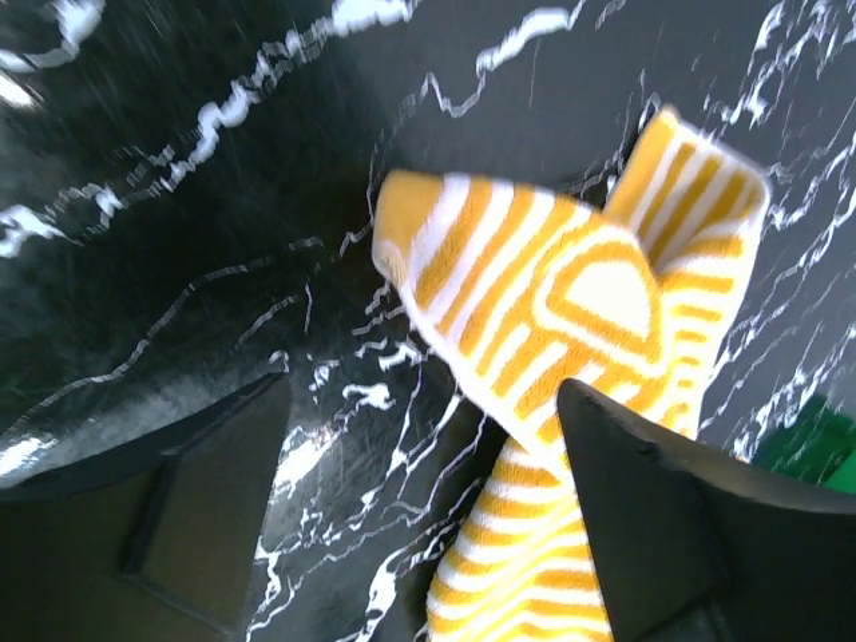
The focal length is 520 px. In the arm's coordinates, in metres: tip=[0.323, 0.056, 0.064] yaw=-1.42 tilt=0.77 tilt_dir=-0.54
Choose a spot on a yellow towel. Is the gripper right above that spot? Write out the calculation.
Yellow towel: pixel (532, 290)
Where the gripper would land: (344, 337)
Error right in the picture ≈ 0.065 m
Error up in the picture ≈ 0.016 m
Picture right, in the arm's axes = (cos(yaw), sin(yaw)) = (cos(-1.42), sin(-1.42)) = (0.150, -0.989)
Picture up, in the arm's axes = (-sin(yaw), cos(yaw)) = (0.989, 0.150)
Move = error right × picture right + error up × picture up = 0.065 × (0.150, -0.989) + 0.016 × (0.989, 0.150) = (0.026, -0.062) m
Target = tip + move = (0.323, 0.056) + (0.026, -0.062) = (0.349, -0.006) m
Distance to move = √(0.026² + (-0.062)²) = 0.067 m
Lined up (within 0.02 m)? 0.067 ≥ 0.02, so no
